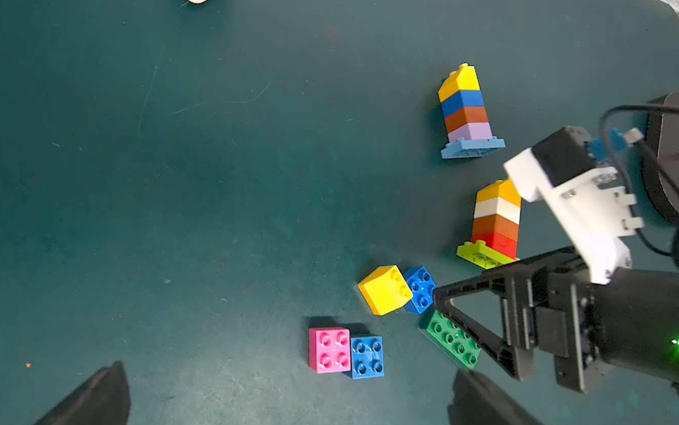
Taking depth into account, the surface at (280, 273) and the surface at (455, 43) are 356 millimeters apart.
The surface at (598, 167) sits 239 millimeters from the camera.
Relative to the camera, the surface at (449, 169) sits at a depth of 413 millimeters.
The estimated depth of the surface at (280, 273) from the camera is 308 millimeters.
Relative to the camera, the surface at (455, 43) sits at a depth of 456 millimeters.
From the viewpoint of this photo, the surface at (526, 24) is 525 millimeters away.
